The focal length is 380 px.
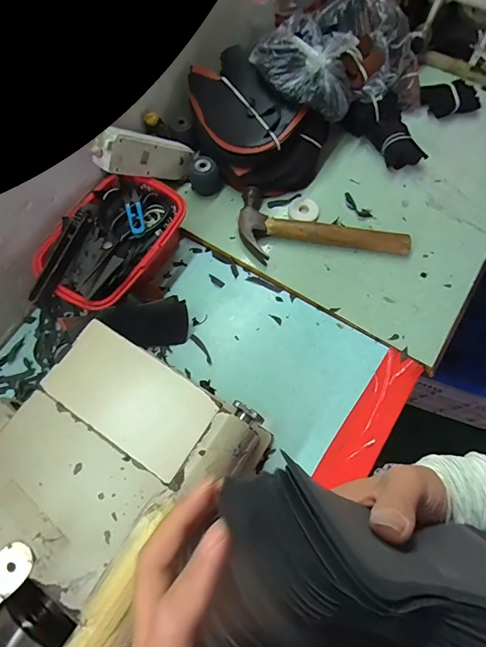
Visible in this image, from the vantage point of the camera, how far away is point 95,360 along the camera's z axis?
16.20 inches

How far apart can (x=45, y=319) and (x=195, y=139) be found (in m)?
0.382

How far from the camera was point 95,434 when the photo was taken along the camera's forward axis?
1.255 feet

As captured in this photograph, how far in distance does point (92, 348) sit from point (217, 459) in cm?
18.2

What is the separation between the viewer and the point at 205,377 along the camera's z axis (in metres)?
0.545

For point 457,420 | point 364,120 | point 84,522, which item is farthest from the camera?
point 457,420

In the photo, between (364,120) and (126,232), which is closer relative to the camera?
(126,232)

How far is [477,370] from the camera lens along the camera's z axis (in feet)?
4.136

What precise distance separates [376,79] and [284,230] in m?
0.331

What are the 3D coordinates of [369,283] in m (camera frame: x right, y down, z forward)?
(0.194, -0.061, 0.581)

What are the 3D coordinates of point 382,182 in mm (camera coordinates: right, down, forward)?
(239, -243, 650)

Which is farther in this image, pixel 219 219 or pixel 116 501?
pixel 219 219

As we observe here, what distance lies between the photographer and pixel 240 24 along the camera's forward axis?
713 millimetres

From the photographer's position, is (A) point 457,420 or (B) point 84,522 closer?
(B) point 84,522

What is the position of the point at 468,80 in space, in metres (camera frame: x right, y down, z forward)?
(0.465, -0.503, 0.781)

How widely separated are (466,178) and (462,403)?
0.683m

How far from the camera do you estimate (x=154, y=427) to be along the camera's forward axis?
381 mm

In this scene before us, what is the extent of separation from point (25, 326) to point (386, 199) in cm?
62.1

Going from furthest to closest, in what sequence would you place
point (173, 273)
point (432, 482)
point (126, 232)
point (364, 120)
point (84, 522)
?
point (364, 120) → point (173, 273) → point (126, 232) → point (84, 522) → point (432, 482)

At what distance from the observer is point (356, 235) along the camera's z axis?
0.591 metres

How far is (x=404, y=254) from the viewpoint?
59.1 cm

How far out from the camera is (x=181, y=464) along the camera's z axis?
14.51 inches

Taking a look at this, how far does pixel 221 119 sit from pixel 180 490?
54.7 centimetres
